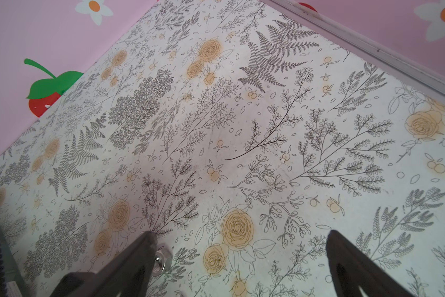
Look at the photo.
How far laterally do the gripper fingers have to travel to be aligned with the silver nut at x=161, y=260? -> Estimate: 100 mm left.
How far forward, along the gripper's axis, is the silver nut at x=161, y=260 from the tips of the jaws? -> Around 72 mm forward.
